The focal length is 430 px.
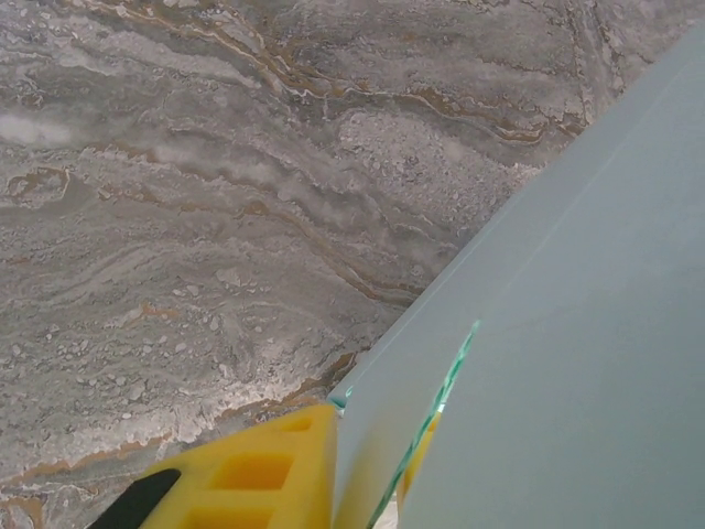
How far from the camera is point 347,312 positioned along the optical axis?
19.9 cm

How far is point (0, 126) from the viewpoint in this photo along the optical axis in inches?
6.97

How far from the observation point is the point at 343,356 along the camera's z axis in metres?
0.194

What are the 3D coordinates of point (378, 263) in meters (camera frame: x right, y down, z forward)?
(0.010, -0.001, 0.209)

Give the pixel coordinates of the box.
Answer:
[573, 332]

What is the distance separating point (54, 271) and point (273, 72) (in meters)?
0.136

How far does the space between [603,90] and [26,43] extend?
324 millimetres

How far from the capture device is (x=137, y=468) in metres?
0.161

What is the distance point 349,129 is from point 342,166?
22mm

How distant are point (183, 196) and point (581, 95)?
25.1 cm

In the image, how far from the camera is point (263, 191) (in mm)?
202

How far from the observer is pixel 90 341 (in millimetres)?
167

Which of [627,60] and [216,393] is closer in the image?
[216,393]

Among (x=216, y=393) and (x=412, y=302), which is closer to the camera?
(x=216, y=393)

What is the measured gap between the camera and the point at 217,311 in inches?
7.23

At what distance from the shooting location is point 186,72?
206 mm

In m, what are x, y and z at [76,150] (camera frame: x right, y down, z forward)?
(-0.120, -0.049, 0.183)

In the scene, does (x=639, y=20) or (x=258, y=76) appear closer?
(x=258, y=76)
